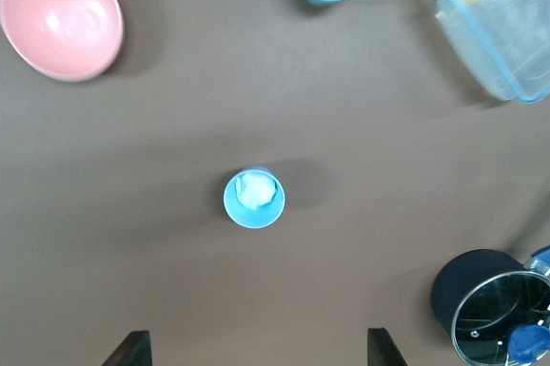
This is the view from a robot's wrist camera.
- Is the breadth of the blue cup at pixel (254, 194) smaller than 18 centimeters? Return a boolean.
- True
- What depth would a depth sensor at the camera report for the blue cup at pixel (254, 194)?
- Approximately 52.7 centimeters.
